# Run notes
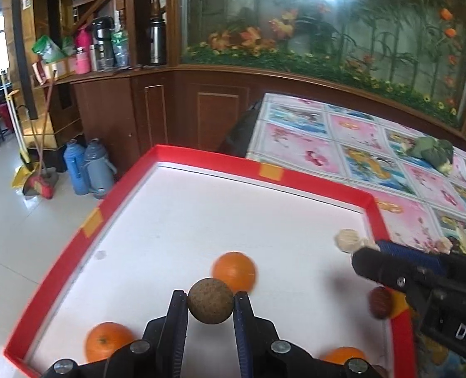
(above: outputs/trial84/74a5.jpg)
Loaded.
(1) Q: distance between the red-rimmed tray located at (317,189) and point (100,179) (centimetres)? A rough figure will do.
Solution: 144 centimeters
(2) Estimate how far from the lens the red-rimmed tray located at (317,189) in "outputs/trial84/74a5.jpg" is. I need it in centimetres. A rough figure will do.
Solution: 28 centimeters
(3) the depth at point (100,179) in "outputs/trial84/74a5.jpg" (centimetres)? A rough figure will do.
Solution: 141 centimeters
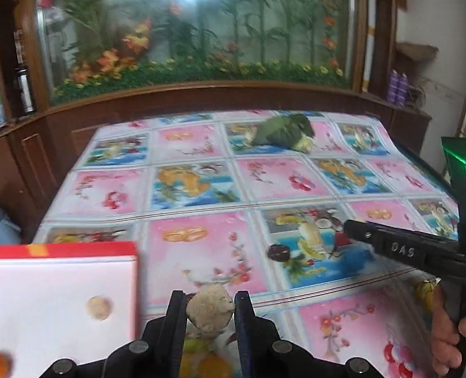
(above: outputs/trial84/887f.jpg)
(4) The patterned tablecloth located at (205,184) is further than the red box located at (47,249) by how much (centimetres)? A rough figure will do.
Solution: 17 centimeters
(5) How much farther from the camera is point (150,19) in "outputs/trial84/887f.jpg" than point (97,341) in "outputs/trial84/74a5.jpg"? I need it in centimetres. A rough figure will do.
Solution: 93 centimeters
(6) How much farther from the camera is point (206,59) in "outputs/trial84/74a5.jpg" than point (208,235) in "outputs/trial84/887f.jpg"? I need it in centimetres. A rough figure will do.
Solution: 99 centimeters
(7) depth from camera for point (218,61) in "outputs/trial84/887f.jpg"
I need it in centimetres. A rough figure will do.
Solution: 126 centimeters
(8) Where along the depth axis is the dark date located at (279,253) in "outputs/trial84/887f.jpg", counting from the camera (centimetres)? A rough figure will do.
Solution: 28 centimeters
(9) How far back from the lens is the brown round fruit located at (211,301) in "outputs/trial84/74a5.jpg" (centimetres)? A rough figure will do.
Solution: 11 centimeters
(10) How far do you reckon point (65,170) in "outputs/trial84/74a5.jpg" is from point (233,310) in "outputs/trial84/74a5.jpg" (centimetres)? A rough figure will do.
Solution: 207 centimeters
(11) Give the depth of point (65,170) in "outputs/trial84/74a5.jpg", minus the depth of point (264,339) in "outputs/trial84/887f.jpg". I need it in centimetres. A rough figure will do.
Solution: 163 centimeters
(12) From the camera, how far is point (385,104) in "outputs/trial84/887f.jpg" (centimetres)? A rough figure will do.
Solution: 132 centimeters
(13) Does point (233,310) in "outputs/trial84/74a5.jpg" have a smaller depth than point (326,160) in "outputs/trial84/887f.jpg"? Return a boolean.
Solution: True
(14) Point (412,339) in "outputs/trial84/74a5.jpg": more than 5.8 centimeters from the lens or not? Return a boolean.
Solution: True
